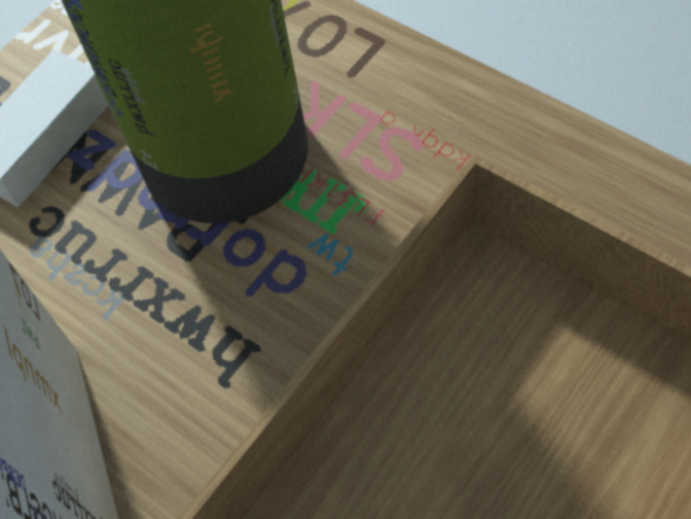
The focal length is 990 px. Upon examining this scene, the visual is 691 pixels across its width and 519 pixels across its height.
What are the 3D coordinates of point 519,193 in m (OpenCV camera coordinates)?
(0.075, -0.029, 0.430)

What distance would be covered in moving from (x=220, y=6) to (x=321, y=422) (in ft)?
0.592

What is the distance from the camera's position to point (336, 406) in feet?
1.432

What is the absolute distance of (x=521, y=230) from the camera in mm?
453

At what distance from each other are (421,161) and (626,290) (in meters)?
0.123

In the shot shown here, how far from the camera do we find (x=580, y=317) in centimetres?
44.8

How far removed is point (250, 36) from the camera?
400mm

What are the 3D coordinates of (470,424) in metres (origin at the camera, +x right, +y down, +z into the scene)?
(0.053, 0.071, 0.427)

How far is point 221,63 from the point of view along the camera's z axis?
39.9cm

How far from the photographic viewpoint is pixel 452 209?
1.446 feet

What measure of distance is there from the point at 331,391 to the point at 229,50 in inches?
5.88

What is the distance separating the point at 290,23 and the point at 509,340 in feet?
0.741

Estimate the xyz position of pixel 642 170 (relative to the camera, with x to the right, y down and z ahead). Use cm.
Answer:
(14.4, -4.3, 48.7)

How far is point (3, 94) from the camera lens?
1.797ft

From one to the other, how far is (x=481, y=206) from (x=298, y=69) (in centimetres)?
14.2

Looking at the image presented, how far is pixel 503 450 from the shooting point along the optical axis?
0.421 metres

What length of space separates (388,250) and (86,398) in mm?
156

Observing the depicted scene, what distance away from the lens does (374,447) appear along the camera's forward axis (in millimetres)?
426
